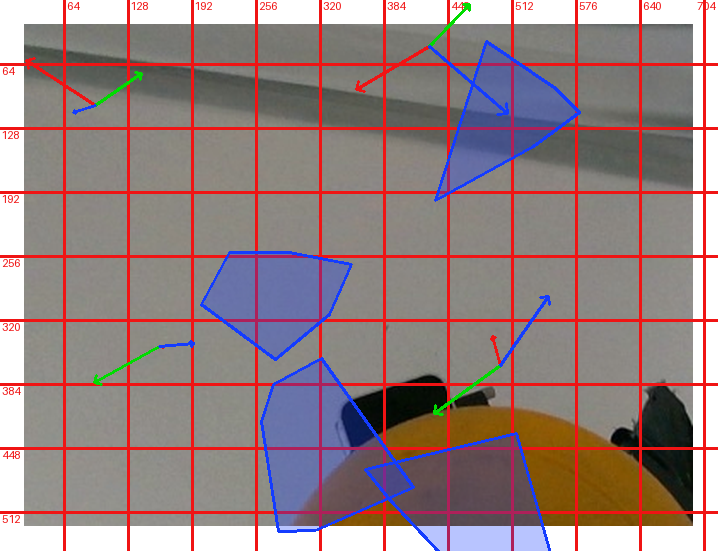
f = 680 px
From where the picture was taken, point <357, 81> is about 82.4 cm away.
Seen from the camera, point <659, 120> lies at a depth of 79.6 cm.
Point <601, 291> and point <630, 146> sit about 18.7 cm from each other.
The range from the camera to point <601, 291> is 79.4 cm.
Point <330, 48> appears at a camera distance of 75.6 cm.
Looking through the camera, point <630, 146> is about 82.2 cm away.
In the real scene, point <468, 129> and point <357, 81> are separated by 14.8 cm, point to point.
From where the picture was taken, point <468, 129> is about 84.7 cm away.
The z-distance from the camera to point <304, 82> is 84.4 cm.
